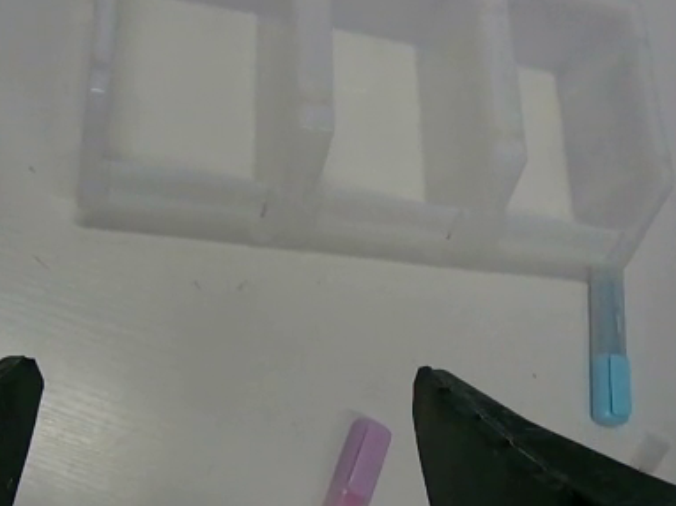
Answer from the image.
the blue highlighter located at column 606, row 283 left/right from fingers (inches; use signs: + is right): +10.1
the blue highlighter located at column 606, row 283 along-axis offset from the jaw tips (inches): 9.4
